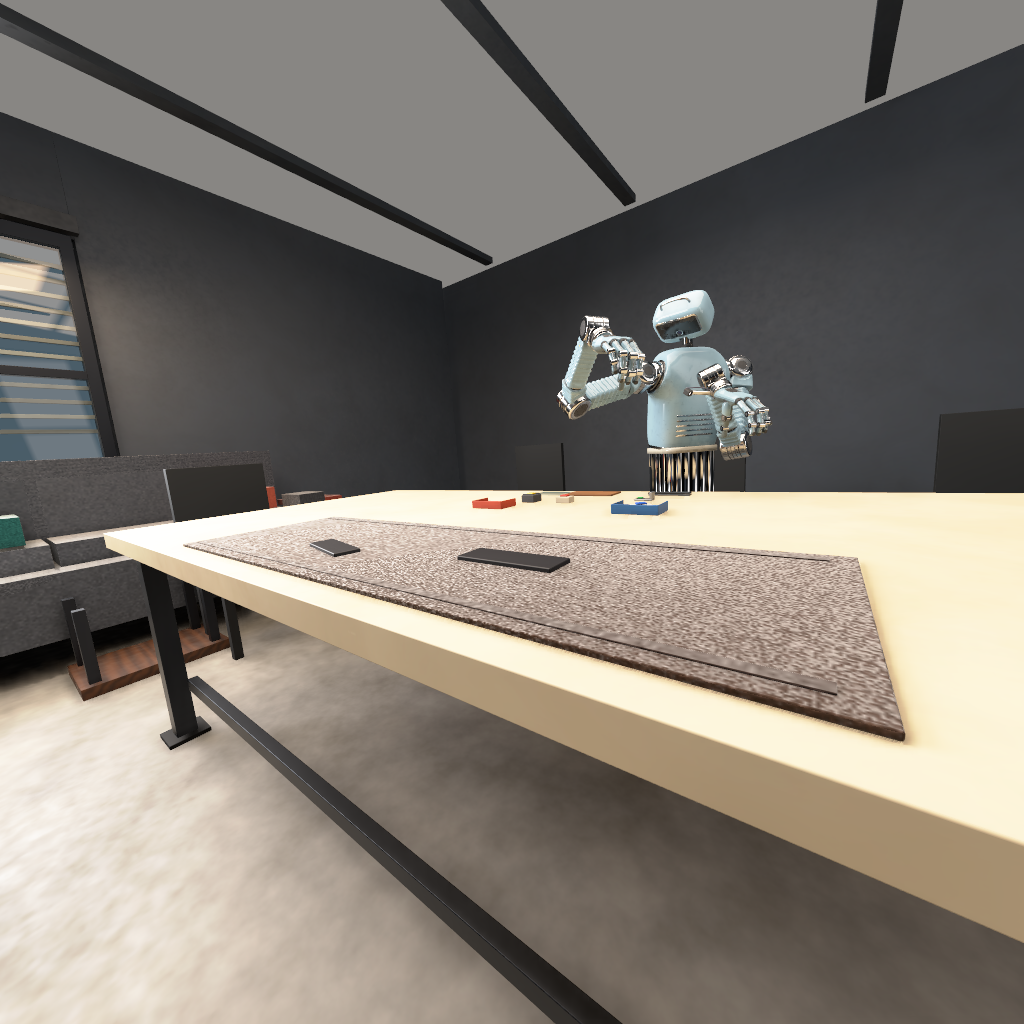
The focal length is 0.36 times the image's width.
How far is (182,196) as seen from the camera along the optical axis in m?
2.952

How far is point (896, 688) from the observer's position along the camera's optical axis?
281mm

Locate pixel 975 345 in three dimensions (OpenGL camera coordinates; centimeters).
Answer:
(296.4, 106.5, -261.2)

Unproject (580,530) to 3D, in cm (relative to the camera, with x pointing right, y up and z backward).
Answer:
(14.6, -4.0, -87.2)

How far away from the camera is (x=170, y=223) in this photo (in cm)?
290.4

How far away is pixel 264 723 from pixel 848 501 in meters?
1.963

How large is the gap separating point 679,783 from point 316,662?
202.5 centimetres

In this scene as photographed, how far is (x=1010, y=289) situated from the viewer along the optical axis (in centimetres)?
249.2

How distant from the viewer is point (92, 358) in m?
2.591

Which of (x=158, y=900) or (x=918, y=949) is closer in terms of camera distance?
(x=918, y=949)

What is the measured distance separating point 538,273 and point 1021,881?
4.966 m

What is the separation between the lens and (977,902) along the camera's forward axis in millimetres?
186

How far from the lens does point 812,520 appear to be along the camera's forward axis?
0.812m

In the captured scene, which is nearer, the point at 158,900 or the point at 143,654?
the point at 158,900

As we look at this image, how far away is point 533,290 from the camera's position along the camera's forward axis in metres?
4.413

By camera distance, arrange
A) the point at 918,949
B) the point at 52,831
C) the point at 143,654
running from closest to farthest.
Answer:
the point at 918,949
the point at 52,831
the point at 143,654

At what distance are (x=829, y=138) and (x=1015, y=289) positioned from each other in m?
1.560

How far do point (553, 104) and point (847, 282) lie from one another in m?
2.345

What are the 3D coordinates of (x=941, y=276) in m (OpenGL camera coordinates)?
(2.787, 1.528, -2.650)

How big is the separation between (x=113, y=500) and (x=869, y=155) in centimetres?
537.4

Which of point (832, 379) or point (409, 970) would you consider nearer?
point (409, 970)

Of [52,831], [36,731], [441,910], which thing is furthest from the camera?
[36,731]

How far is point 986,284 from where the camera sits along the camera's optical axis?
254.5 cm
